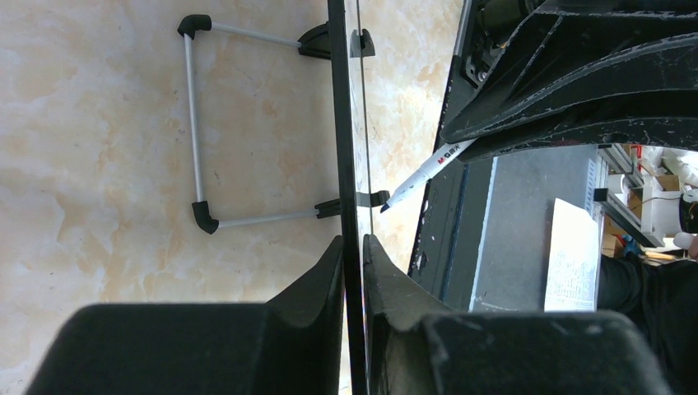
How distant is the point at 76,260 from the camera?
21.4 cm

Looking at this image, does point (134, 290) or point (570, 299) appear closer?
point (134, 290)

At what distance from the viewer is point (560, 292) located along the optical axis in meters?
0.621

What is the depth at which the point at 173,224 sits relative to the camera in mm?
248

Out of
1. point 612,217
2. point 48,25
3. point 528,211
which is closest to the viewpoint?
point 48,25

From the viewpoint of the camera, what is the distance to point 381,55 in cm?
38.1

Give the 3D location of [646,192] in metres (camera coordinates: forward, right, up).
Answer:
(0.935, 0.776, 0.012)

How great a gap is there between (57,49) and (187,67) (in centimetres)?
7.3

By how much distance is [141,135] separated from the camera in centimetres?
23.8

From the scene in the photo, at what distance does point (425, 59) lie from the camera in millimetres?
427

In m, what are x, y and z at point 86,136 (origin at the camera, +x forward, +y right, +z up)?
(0.219, -0.167, 0.038)

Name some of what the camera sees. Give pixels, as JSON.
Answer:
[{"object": "metal wire stand", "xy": [193, 123]}]

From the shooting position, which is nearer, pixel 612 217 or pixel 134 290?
pixel 134 290

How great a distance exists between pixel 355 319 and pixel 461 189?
1.226 feet

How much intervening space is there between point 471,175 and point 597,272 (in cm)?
47.9

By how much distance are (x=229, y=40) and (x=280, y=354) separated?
0.946 feet

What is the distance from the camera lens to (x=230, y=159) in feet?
0.900

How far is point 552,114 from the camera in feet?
0.539
